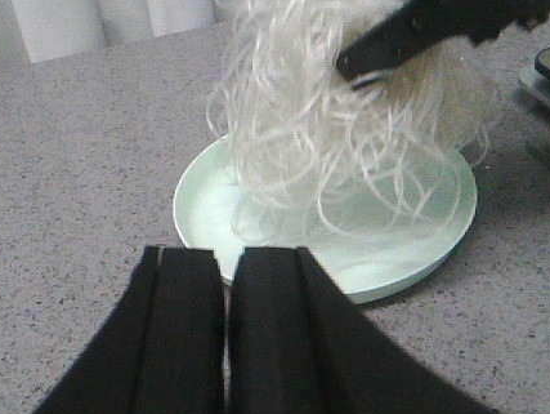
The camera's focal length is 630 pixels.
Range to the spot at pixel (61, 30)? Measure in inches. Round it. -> 25
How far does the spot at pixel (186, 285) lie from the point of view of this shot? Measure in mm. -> 102
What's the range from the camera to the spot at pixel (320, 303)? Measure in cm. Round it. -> 10
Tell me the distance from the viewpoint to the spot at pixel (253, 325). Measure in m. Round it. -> 0.09
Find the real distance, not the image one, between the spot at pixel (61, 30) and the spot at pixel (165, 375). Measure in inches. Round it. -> 25
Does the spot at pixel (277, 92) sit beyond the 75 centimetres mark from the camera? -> No
